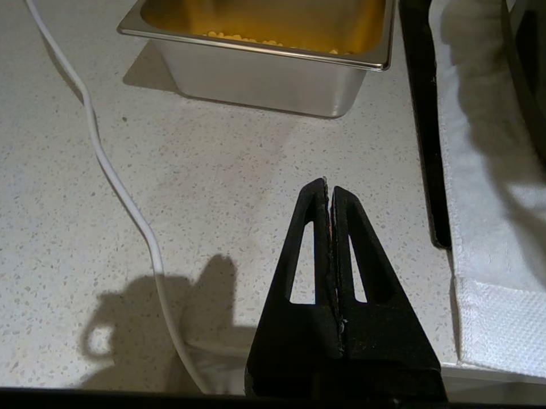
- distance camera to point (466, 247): 31.8 centimeters
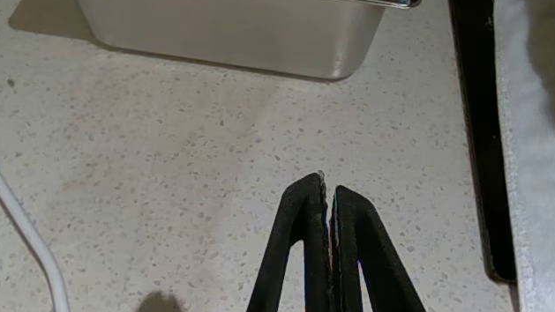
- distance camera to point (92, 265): 31.3 centimeters
